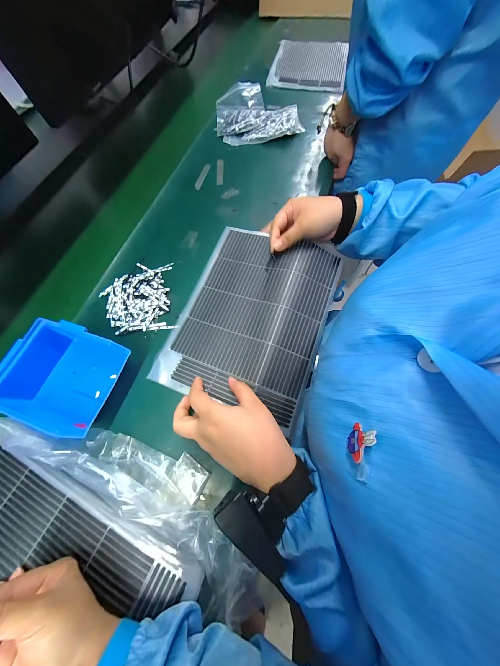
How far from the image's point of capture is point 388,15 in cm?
27.5

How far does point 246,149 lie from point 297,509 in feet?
2.40

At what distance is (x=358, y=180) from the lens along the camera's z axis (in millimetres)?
554

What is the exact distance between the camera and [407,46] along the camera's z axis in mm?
291

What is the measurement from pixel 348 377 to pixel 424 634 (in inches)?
5.79

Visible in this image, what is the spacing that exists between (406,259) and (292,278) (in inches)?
5.91

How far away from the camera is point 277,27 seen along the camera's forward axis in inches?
35.88

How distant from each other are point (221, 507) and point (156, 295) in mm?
319

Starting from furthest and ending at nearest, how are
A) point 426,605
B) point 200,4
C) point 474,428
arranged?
point 200,4, point 474,428, point 426,605

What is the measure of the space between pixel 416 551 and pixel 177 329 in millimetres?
347

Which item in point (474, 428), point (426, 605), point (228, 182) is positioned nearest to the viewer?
point (426, 605)

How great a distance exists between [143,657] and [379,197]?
0.54 meters

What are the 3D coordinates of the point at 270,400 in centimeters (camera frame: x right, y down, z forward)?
(2.9, 9.5, 30.4)

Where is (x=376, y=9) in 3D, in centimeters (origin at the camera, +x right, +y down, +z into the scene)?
(16.6, -42.3, 28.2)

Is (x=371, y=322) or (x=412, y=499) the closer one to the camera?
(x=412, y=499)

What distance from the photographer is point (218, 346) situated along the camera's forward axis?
34.0cm

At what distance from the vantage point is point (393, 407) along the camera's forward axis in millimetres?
167

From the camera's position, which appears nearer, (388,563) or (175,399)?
(388,563)

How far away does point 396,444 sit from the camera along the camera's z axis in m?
0.16

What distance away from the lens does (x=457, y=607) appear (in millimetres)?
103

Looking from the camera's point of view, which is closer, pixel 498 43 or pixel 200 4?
pixel 498 43

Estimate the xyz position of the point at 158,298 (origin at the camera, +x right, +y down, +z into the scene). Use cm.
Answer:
(-15.9, -6.1, 37.6)

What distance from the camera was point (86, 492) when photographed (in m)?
0.25
